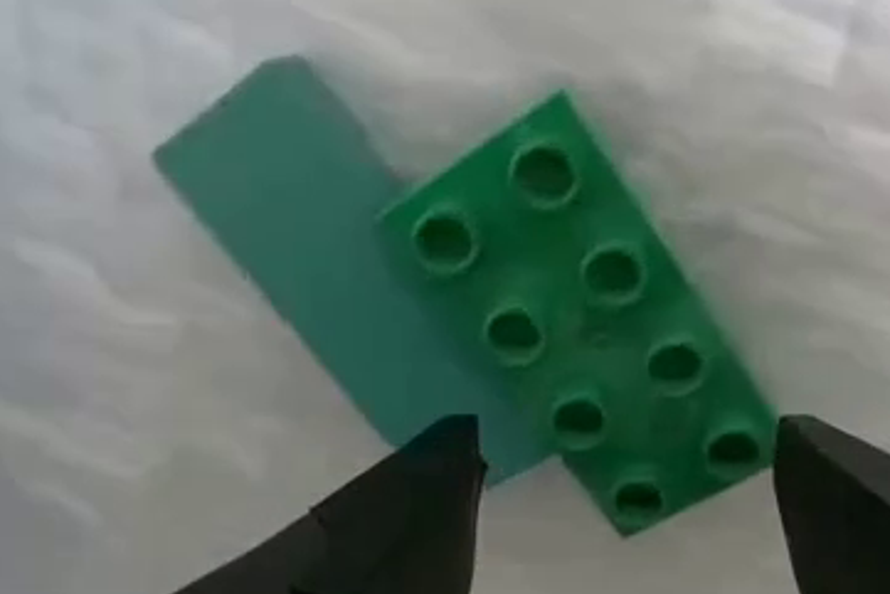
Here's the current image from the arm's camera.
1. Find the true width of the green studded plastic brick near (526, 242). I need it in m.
approx. 0.029 meters
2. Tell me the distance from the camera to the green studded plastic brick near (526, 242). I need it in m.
approx. 0.109 meters
